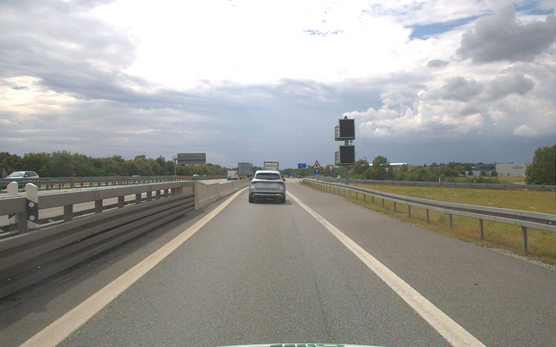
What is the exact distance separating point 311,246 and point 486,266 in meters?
3.46

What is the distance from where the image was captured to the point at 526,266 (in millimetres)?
7700

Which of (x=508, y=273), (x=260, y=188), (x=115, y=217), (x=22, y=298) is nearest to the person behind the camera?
(x=22, y=298)

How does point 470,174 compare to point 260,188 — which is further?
point 470,174

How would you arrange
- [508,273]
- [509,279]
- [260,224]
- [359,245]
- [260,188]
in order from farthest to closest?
[260,188], [260,224], [359,245], [508,273], [509,279]

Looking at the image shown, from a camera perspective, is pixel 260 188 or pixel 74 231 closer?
pixel 74 231

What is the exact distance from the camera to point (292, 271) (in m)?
7.36

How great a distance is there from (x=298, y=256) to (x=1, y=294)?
4.83 meters

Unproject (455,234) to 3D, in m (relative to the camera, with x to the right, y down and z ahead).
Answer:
(4.41, 1.57, 11.95)

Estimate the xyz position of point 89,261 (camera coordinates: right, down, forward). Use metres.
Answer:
(-3.31, 1.49, 8.05)

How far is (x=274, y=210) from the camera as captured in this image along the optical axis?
19.0 metres

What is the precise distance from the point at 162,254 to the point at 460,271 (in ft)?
17.1

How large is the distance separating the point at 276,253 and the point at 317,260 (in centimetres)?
96

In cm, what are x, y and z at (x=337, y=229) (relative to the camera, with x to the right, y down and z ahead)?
(152, 154, 1292)

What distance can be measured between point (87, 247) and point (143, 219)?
3.12 m

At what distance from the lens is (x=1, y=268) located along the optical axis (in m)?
4.96

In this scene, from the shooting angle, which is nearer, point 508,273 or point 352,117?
point 508,273

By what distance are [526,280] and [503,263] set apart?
138cm

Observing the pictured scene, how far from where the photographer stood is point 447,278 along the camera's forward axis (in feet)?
22.3

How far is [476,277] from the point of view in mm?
6890

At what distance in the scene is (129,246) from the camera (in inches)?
375

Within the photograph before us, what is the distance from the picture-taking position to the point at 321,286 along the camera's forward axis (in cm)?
626

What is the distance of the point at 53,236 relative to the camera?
20.9 ft
